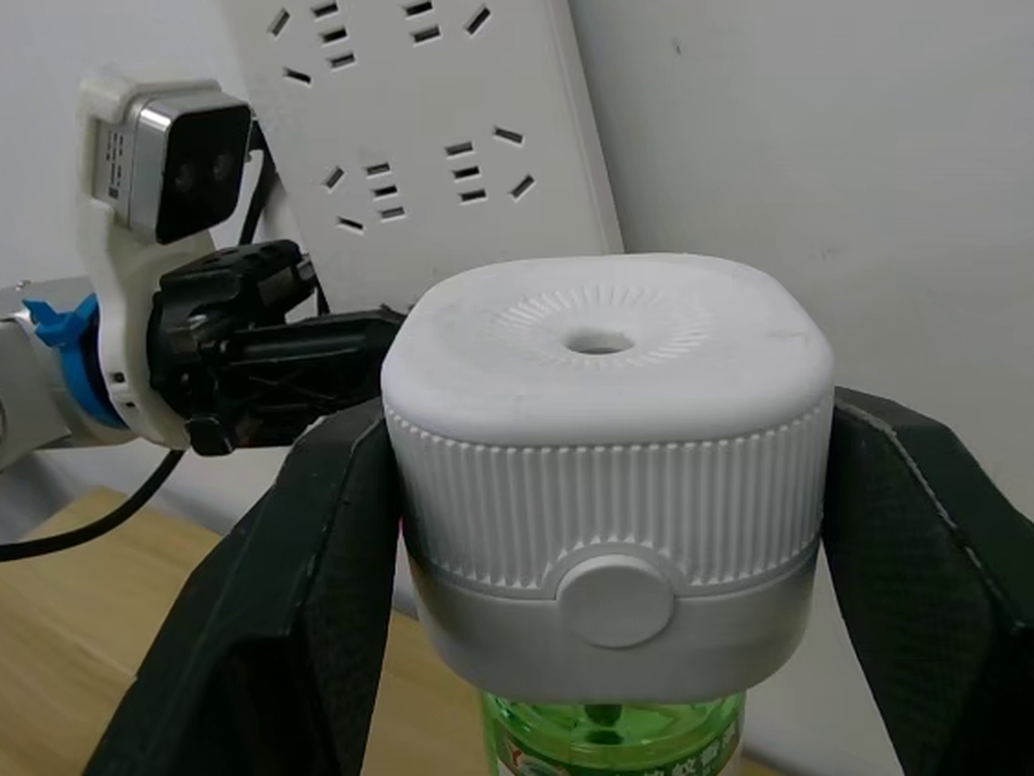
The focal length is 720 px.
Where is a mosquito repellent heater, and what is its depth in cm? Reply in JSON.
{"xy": [610, 447], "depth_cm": 7.4}
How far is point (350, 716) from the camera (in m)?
0.068
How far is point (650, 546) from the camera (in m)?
0.077
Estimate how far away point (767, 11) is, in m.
0.181
